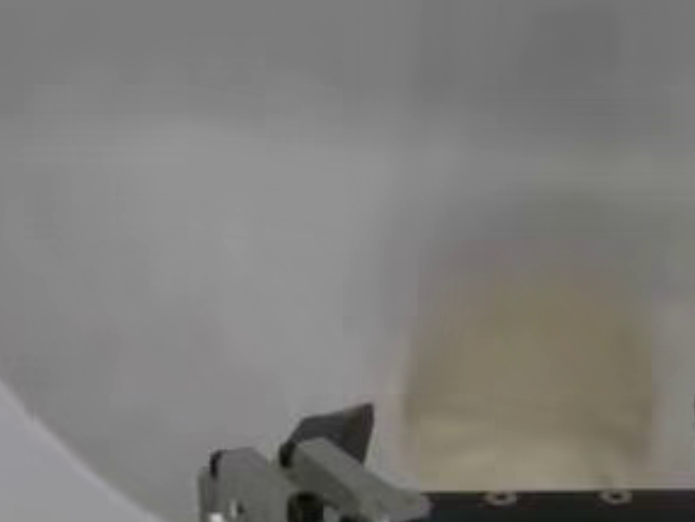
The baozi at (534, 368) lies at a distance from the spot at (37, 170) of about 15.6 centimeters.
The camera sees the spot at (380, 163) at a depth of 24.0 centimeters.
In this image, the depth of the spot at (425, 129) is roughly 23.7 centimeters.
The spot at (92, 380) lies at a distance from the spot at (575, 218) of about 15.0 centimeters.
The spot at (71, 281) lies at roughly 24.5 centimeters from the camera.
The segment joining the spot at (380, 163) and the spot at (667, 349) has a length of 11.2 centimeters.
